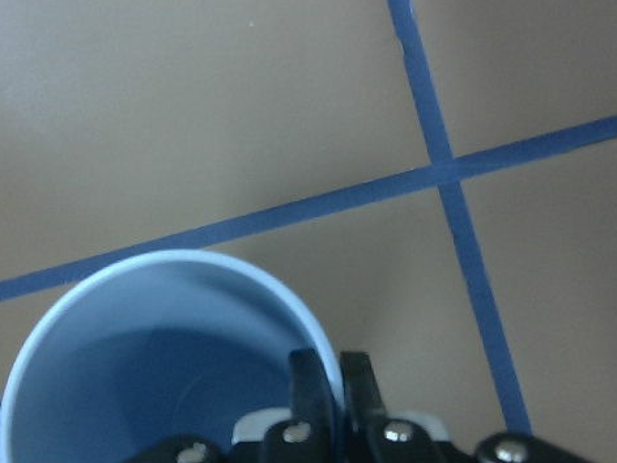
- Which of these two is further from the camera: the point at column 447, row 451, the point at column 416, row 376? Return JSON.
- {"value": "point at column 416, row 376"}
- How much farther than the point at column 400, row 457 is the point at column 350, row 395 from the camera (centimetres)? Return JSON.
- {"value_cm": 3}
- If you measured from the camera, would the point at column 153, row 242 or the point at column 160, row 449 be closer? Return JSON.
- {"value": "point at column 160, row 449"}
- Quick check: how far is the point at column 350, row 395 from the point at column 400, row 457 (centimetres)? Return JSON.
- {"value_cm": 3}
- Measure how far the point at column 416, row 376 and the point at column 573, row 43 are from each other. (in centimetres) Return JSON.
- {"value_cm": 15}
